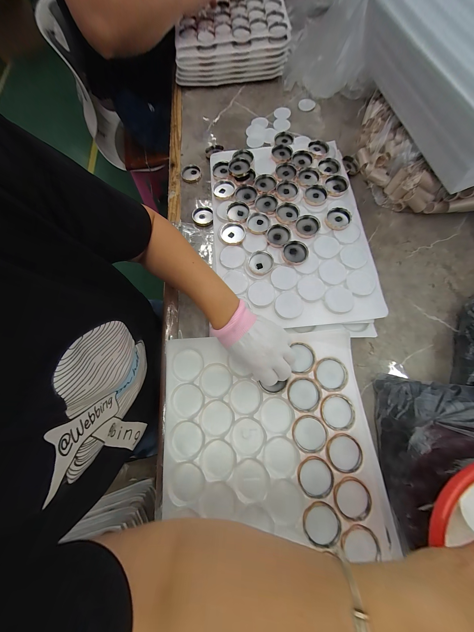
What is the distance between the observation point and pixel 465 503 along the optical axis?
0.213m

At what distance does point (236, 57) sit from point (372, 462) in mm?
978

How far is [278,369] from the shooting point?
0.922ft

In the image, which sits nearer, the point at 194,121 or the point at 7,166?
the point at 7,166

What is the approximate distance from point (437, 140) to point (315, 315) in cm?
38.1

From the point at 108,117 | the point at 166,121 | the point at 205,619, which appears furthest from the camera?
the point at 108,117

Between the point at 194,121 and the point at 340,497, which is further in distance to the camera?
the point at 194,121

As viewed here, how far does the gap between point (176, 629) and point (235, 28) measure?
3.564 feet

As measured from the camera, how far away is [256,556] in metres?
0.194

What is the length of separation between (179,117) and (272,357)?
0.709m

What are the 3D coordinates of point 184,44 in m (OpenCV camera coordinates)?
(-0.144, -0.740, 0.545)

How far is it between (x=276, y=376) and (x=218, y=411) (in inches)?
4.45

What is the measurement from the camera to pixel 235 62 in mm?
561

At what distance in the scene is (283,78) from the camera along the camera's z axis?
21.60 inches

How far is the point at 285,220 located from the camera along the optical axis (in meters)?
0.415

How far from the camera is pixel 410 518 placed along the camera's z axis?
0.259 meters

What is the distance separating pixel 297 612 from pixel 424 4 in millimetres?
1073

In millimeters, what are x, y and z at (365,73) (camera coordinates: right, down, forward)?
(311, -586, 483)

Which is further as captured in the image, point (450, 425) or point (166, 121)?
point (166, 121)

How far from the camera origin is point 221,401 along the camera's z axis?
12.64 inches

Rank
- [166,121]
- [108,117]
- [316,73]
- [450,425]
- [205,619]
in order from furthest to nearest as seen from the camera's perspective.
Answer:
1. [108,117]
2. [166,121]
3. [316,73]
4. [450,425]
5. [205,619]

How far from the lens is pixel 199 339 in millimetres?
337

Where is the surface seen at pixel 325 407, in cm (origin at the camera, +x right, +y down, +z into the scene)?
(13.7, 14.2, 31.1)
